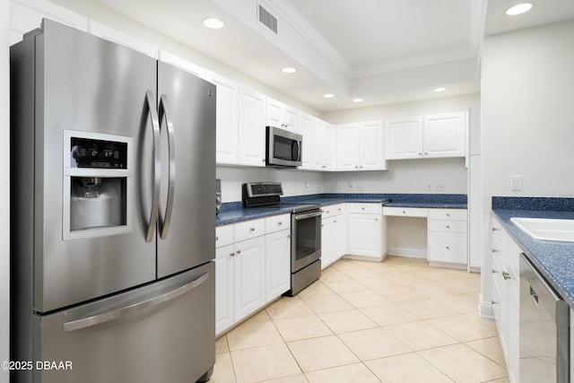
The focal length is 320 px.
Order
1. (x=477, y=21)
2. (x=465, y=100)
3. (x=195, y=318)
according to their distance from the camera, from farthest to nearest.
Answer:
(x=465, y=100)
(x=477, y=21)
(x=195, y=318)

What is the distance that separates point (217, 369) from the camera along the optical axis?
1.96m

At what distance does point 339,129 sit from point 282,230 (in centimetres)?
259

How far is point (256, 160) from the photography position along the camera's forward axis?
3.12 m

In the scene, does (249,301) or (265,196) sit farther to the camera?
(265,196)

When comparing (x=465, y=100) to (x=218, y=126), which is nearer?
(x=218, y=126)

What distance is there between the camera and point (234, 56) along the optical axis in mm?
3023

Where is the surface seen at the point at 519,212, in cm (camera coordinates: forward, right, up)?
(244, 179, -16)

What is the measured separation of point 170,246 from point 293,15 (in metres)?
2.49

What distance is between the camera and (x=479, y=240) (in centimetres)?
383

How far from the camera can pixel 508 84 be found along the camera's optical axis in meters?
2.56

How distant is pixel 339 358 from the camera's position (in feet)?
6.84

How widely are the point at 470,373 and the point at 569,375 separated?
1.30m

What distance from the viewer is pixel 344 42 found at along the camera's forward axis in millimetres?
3652

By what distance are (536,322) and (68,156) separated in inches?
69.2

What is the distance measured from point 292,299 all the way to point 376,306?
79 cm

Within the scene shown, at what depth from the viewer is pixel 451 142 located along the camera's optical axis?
171 inches

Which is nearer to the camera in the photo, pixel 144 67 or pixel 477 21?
pixel 144 67

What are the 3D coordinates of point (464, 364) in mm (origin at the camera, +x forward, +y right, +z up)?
(1993, 1110, -1085)

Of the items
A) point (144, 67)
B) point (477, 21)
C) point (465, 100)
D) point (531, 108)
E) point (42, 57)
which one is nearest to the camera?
point (42, 57)

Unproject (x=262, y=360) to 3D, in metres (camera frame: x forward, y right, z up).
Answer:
(2.07, -0.16, -1.10)

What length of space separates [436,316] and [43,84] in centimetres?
304

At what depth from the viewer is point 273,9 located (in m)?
2.73
